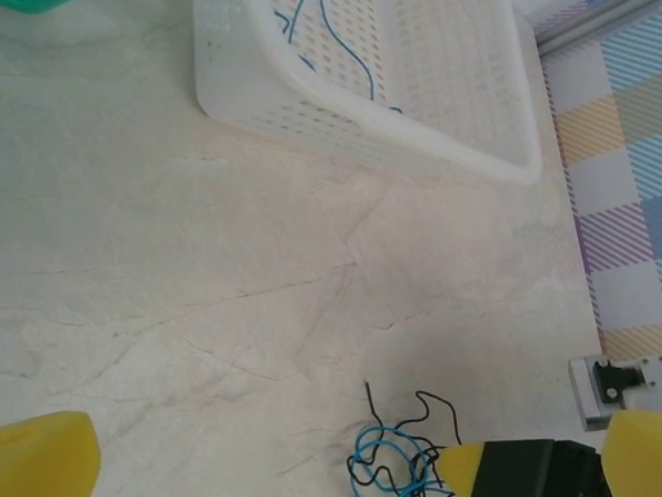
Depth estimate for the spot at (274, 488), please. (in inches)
10.6
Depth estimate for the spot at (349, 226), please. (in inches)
14.2
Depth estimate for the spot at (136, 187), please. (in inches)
10.0
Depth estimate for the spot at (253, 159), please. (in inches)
12.3
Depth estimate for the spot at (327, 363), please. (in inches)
12.5
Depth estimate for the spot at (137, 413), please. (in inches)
9.0
